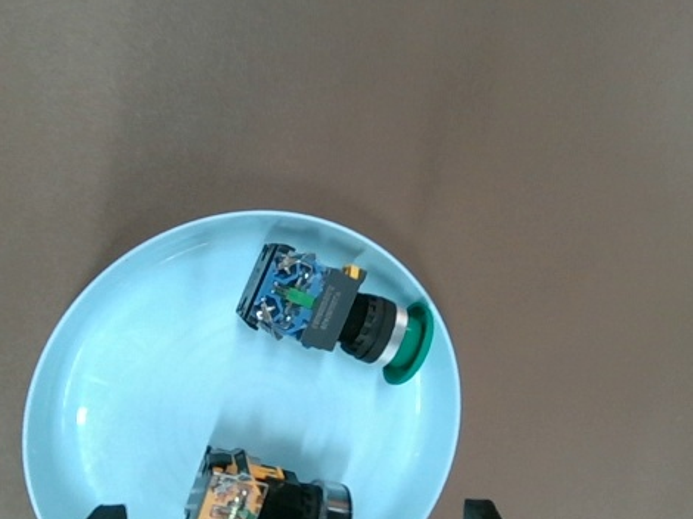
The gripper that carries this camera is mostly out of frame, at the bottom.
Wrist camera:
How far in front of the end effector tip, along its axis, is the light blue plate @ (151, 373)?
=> ~7.8 cm
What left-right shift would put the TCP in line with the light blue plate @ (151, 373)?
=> 6.7 cm left
